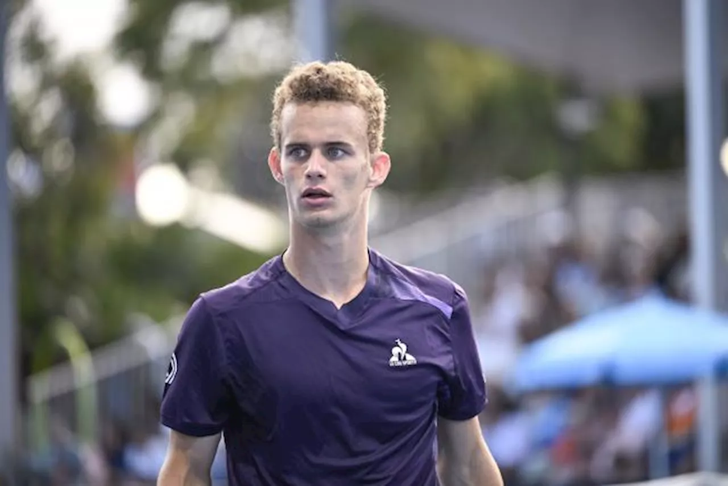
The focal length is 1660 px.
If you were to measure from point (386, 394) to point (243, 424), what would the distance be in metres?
0.35

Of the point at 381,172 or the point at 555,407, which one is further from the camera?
the point at 555,407

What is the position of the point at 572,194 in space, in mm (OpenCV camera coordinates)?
(2872, -662, 22938)

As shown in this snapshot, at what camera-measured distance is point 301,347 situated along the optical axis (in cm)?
400

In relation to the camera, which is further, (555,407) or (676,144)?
(676,144)

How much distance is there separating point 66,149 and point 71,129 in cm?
28

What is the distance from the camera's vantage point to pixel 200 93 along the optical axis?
26.2 m

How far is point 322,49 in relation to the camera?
12.0 m

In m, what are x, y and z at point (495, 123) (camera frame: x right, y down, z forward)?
(2.48, -2.26, 31.52)

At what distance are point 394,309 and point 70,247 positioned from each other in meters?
16.6

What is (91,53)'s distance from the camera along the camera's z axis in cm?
2211

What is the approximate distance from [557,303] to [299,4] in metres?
5.68

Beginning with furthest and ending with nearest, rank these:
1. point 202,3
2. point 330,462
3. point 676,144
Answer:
point 676,144 > point 202,3 > point 330,462

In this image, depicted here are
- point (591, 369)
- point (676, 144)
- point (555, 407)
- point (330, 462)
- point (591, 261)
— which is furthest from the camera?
point (676, 144)

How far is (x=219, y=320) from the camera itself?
157 inches

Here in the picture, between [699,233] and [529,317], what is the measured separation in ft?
17.5

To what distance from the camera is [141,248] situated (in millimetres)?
23781

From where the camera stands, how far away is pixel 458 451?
4344 mm

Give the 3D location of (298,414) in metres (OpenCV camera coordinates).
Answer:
(-0.15, 0.41, 3.95)

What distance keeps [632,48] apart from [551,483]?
9.12 metres

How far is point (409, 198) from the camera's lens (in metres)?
33.7

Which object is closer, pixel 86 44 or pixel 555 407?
pixel 555 407

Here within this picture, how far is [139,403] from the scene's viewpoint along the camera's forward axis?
1736 cm
